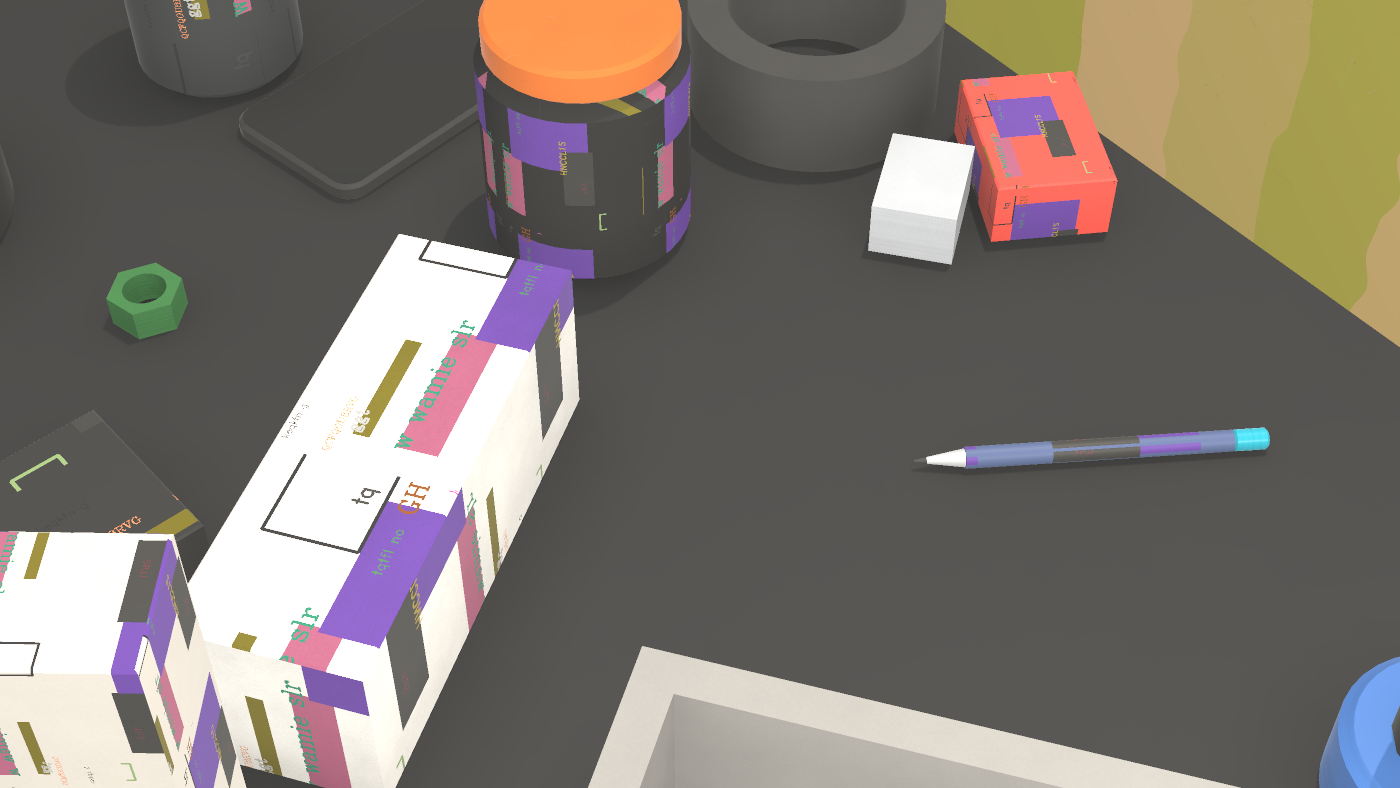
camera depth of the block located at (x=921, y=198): 32.4 in
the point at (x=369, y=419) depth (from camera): 26.7 in
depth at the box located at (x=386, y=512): 25.7 in
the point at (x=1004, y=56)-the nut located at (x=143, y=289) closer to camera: the nut located at (x=143, y=289)
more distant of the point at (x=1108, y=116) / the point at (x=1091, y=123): the point at (x=1108, y=116)
